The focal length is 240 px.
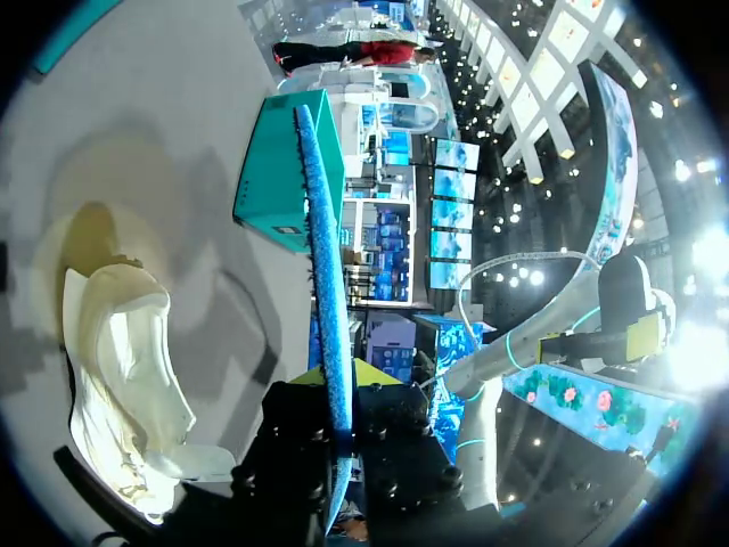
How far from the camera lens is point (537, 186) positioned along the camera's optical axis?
4329 millimetres

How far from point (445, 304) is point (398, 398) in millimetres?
7097

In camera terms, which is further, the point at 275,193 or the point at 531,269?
the point at 531,269

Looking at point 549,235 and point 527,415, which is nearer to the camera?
point 527,415

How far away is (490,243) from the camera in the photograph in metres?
6.458

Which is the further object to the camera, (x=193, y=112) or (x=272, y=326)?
(x=272, y=326)

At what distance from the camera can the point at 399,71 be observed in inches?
166.97

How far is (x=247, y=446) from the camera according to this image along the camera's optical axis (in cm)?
39.7

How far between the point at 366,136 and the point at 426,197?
275.2 centimetres

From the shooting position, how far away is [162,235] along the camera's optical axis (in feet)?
0.737

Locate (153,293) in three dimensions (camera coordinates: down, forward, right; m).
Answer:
(0.014, 0.121, -0.140)

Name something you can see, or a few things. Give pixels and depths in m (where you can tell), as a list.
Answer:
- shoe (120,376)
- insole (322,261): 0.060 m

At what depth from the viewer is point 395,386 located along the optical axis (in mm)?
75

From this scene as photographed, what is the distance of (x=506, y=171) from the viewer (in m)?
5.449

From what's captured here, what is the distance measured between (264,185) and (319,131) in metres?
0.281

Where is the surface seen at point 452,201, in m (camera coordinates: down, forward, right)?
(-2.172, 6.690, 2.904)

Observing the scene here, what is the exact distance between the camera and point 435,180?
6.674 meters

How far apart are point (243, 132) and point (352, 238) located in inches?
257.94
